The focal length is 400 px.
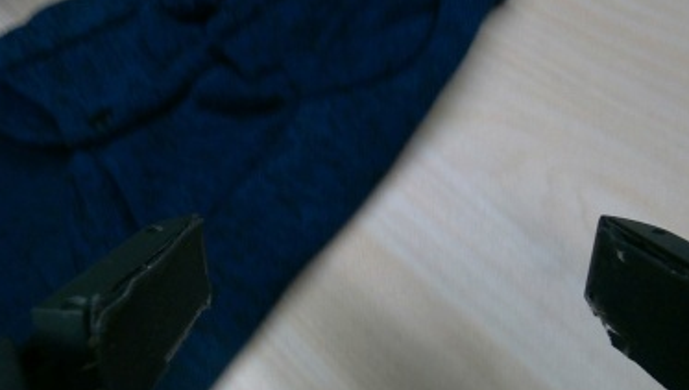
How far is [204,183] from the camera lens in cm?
16.5

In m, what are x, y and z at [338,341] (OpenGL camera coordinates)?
(-0.002, -0.051, -0.140)

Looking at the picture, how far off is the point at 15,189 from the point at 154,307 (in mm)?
161

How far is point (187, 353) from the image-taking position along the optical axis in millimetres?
137

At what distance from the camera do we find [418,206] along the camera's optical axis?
159 millimetres

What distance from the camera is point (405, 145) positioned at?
169mm

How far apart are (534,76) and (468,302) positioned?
110 millimetres

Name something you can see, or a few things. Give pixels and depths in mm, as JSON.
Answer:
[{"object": "garment", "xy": [200, 100], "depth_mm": 183}]

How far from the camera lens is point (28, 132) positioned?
0.635 ft

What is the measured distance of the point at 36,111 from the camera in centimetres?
19.7

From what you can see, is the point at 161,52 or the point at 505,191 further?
the point at 161,52

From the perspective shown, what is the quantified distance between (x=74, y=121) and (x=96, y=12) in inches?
2.61

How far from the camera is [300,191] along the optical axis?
0.511 ft

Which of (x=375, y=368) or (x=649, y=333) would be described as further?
(x=375, y=368)

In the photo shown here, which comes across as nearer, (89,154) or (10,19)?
(89,154)

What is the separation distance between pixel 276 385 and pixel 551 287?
0.102 metres

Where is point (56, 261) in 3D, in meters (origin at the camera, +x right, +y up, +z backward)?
(-0.114, -0.027, -0.163)

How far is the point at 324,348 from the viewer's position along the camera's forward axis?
0.140m
